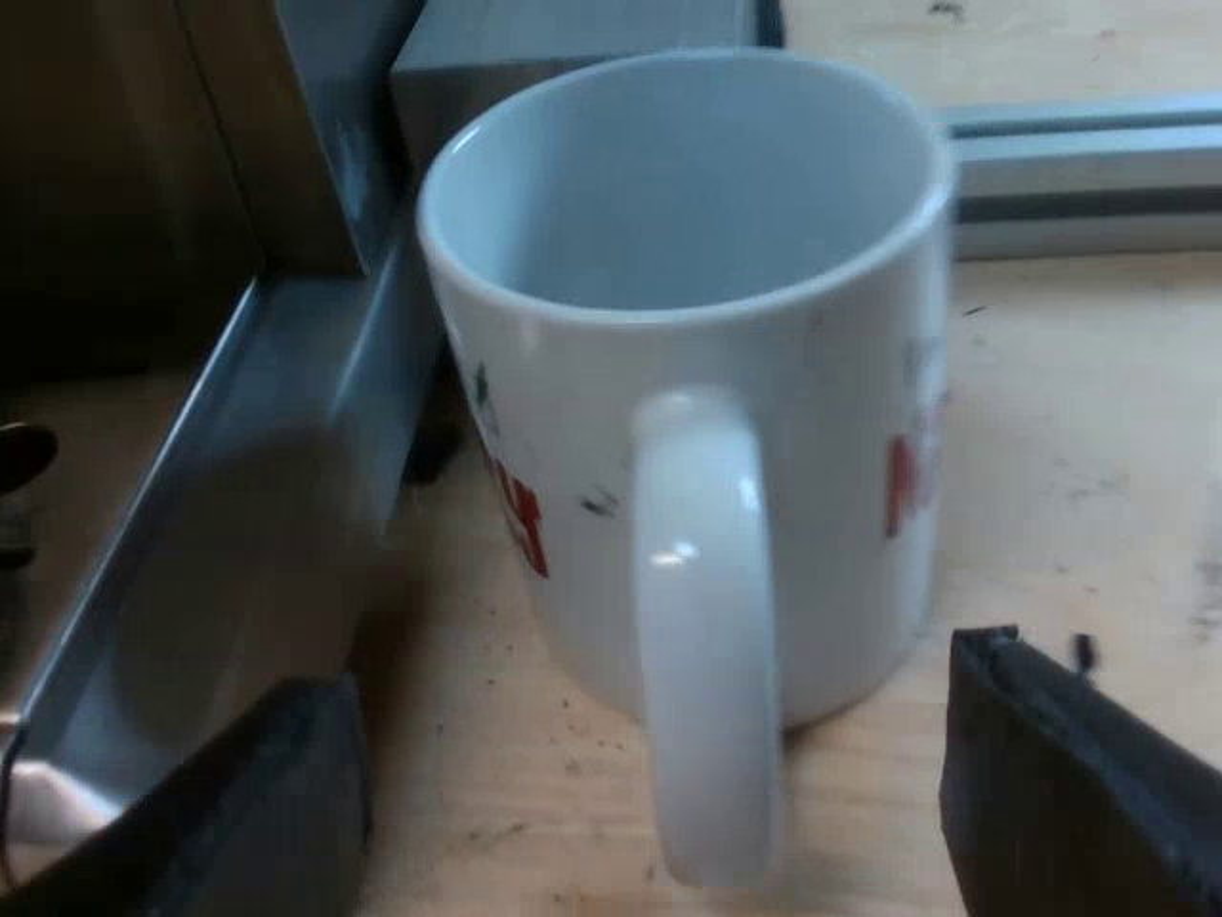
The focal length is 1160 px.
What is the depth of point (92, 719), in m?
0.161
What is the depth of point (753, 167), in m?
0.213
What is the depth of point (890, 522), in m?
0.189
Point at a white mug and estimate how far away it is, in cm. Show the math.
Position in the image: (690, 247)
Endpoints: (641, 58), (844, 703)
Size in pixels = √((844 - 641)² + (703 - 58)²) = 676 px
Physical size ≈ 12.0 cm
Depth = focal length · physical size / size in pixels = 1160 · 12.0 / 676 = 20.6 cm
